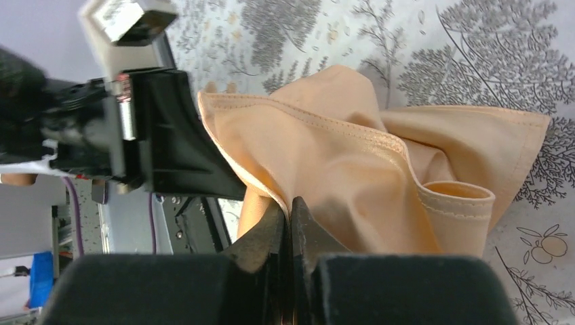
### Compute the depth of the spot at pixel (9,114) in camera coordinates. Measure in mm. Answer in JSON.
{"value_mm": 205}

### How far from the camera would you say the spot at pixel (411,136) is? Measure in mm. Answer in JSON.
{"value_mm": 186}

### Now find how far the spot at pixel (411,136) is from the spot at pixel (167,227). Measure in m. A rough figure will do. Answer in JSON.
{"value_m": 0.43}

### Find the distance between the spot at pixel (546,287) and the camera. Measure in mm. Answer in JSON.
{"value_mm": 149}

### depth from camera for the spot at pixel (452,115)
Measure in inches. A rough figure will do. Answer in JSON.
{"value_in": 7}

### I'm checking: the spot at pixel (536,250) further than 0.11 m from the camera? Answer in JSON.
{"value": true}

